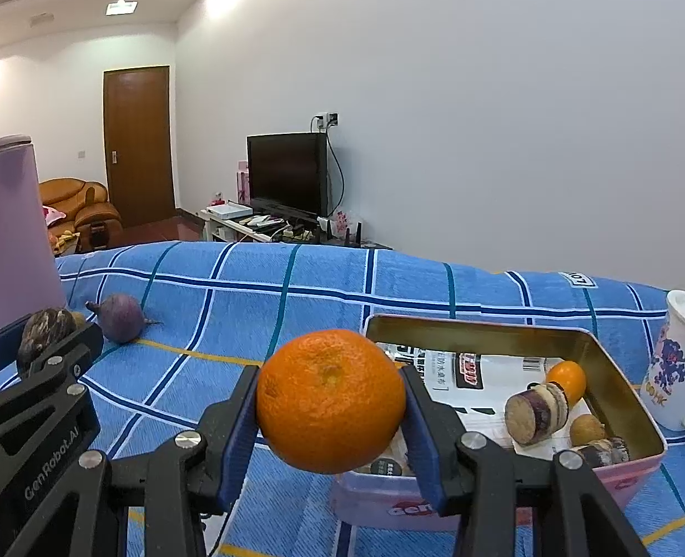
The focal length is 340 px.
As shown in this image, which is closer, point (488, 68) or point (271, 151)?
point (488, 68)

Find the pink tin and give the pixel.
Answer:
(634, 469)

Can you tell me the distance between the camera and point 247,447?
3.28 inches

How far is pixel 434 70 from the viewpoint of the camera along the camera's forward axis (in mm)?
1221

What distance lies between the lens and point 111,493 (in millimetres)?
53

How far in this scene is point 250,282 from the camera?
0.330 metres

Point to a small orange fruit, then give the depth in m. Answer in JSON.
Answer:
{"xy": [567, 376], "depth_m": 0.211}

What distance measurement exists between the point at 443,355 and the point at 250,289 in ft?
0.627

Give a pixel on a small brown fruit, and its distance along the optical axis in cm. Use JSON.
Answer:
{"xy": [588, 428], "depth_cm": 16.9}

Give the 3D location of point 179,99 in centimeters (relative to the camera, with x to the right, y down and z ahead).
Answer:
(-200.4, -226.5, 348.7)

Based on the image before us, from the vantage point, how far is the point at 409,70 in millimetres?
1307

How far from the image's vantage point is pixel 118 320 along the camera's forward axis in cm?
27.0

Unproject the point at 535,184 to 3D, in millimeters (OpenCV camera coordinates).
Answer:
(704, -344, 1066)

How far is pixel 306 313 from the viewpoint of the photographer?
311mm

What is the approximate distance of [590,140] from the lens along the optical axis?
33.61 inches

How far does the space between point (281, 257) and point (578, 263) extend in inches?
44.23

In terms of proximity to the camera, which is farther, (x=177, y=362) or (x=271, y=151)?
(x=271, y=151)

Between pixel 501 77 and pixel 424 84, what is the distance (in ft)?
1.195

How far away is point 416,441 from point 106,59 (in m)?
4.908

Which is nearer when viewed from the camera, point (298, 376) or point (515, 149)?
point (298, 376)
